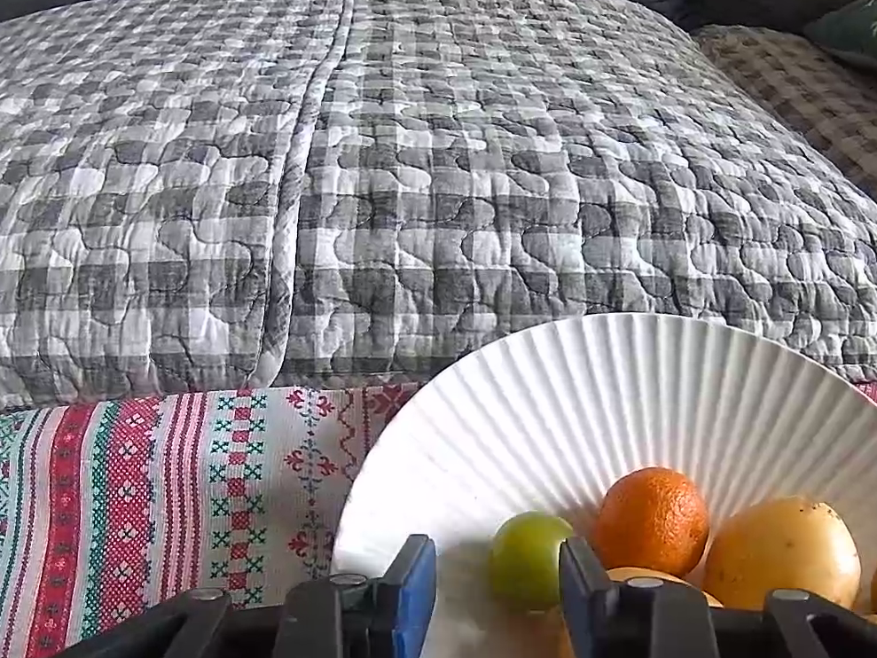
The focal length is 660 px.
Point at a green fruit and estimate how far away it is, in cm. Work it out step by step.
Position in the image: (529, 560)
Opposite edges: (517, 610), (537, 511)
Size in pixels = sqrt((537 - 517)^2 + (610 - 511)^2) = 101 px
True size: about 2.8 cm
Depth = focal length * true size / size in pixels = 660 * 2.8 / 101 = 18.3 cm
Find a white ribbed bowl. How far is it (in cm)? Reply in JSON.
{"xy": [650, 397], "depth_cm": 22.7}
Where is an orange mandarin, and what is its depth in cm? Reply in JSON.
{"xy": [653, 521], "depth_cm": 18.3}
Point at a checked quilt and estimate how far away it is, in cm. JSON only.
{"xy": [338, 166], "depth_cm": 25.6}
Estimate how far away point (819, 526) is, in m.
0.176
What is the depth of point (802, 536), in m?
0.174
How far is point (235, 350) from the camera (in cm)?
22.7
